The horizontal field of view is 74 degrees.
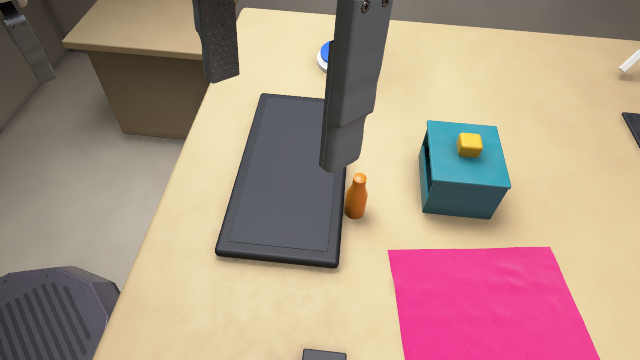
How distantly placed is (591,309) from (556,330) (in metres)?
0.075

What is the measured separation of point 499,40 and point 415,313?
0.820 metres

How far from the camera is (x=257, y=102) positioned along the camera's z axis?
3.032 feet

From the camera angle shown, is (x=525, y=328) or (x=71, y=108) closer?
(x=525, y=328)

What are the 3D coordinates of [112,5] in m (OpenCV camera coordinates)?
(-0.806, -0.677, 1.637)

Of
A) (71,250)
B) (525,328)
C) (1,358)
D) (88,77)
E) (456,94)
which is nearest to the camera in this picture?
(525,328)

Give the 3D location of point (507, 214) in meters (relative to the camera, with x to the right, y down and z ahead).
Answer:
(0.335, 0.062, 0.755)

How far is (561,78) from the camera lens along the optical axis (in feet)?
3.346

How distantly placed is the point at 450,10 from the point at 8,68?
1.972 meters

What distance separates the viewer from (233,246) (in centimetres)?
67.0

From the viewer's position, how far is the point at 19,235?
1533 mm

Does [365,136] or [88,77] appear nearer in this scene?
[365,136]

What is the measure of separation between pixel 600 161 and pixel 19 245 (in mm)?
1786

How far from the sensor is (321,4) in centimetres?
191.5

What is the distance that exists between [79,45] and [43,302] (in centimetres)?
88.1

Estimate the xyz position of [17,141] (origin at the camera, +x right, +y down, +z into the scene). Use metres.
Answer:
(-1.311, -0.167, 1.828)

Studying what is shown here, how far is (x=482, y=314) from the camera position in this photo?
24.91 inches

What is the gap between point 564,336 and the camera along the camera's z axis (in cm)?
61.6

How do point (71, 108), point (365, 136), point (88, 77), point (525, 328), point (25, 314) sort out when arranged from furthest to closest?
point (88, 77) → point (71, 108) → point (25, 314) → point (365, 136) → point (525, 328)

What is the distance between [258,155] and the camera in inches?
31.27

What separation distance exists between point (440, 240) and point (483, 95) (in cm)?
42.5

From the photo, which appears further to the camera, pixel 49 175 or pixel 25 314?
pixel 49 175

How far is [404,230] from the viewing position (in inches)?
28.55
